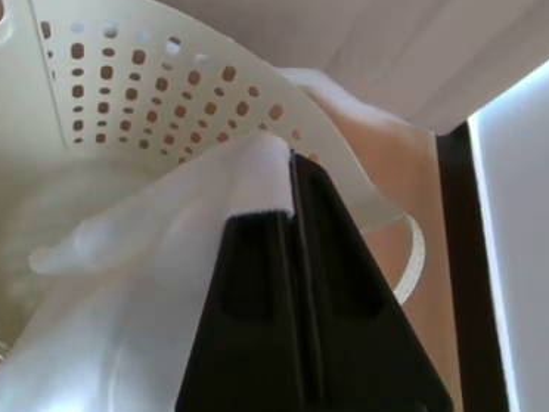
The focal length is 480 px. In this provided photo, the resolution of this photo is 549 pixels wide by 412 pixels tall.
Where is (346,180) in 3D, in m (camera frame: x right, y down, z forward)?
(0.070, -0.026, 0.486)

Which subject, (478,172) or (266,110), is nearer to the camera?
(266,110)

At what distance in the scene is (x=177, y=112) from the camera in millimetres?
614

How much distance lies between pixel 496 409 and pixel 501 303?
0.164m

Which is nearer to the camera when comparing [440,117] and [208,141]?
[208,141]

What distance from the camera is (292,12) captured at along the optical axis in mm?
795

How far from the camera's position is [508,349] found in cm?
78.7

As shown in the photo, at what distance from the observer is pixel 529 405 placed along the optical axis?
73.1 cm

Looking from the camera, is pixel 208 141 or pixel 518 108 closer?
pixel 208 141

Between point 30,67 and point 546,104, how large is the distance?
2.598ft

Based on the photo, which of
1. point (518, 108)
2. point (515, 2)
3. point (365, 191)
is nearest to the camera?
point (365, 191)

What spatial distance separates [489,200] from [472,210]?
38 millimetres

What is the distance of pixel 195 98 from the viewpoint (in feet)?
1.918

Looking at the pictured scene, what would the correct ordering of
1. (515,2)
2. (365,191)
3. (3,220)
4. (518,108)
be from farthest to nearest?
(518,108), (515,2), (3,220), (365,191)

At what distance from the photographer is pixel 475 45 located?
0.811 metres

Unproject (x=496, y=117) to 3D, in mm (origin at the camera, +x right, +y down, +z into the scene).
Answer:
(418, -169, 932)

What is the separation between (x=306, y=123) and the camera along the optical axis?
53.3 cm

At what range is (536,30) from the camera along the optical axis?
2.536 ft

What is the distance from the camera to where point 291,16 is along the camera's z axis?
2.642 ft

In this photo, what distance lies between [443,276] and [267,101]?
54.3 centimetres

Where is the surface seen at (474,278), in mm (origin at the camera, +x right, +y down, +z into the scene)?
(354, 128, 884)

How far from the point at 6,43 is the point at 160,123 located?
0.707ft

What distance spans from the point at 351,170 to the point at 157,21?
0.262 m
